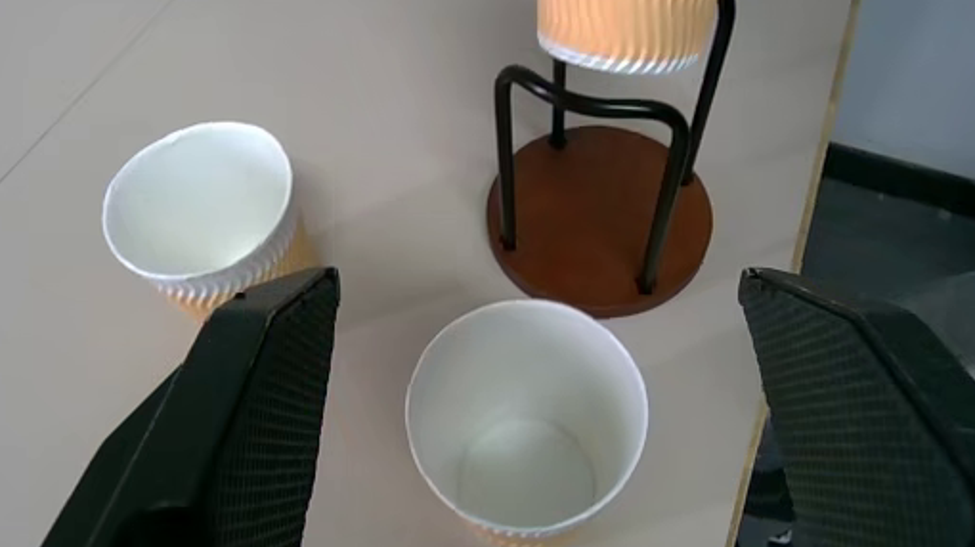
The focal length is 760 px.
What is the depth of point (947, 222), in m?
1.106
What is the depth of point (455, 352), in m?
0.265
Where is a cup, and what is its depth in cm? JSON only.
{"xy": [199, 211], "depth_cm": 32.2}
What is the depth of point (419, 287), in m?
0.355
